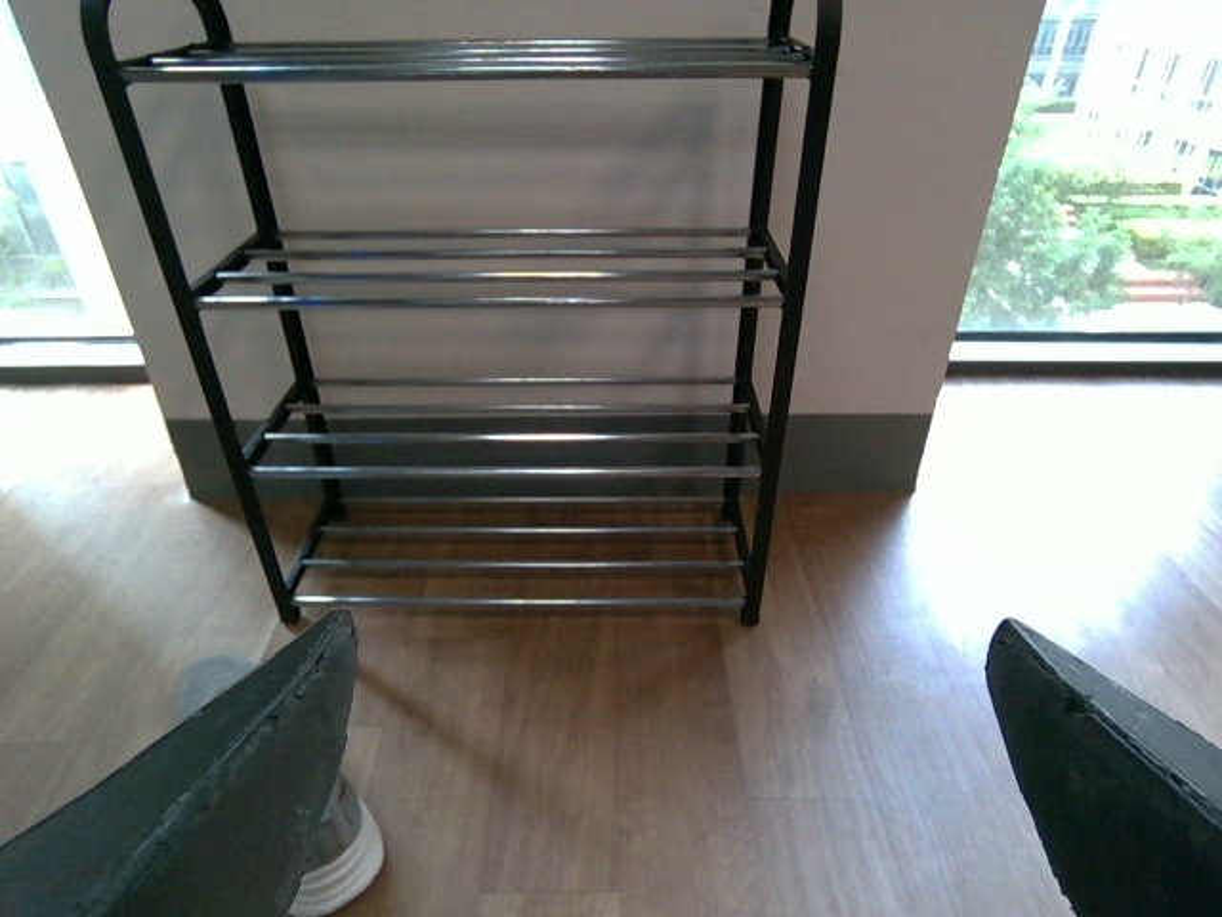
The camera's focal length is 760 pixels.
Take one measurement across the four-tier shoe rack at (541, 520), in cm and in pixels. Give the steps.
Actual size ≈ 46.9 cm
Edges: (176, 312), (800, 312)
Size in the image = 800 - 176 = 624 px
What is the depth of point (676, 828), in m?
0.610
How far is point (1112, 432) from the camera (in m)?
1.117
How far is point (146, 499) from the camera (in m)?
0.983
